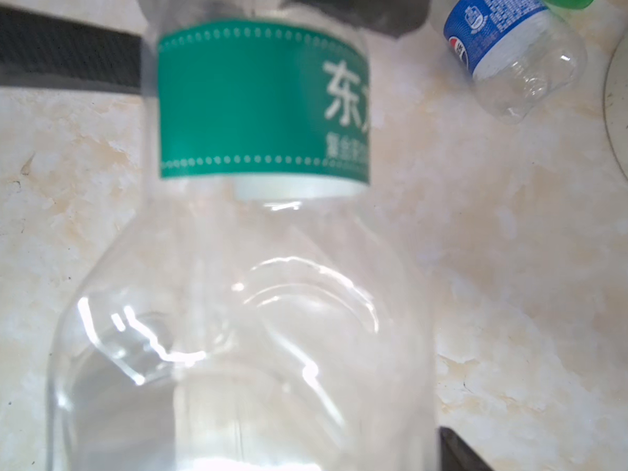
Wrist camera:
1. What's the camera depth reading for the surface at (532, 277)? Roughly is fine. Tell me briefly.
27 centimetres.
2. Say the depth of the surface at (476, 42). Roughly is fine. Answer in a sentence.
The depth is 26 centimetres.
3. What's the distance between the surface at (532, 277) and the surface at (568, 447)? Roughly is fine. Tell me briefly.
Straight line: 11 centimetres.
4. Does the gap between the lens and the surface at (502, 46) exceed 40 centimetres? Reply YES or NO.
NO
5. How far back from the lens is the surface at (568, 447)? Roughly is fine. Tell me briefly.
25 centimetres or so.
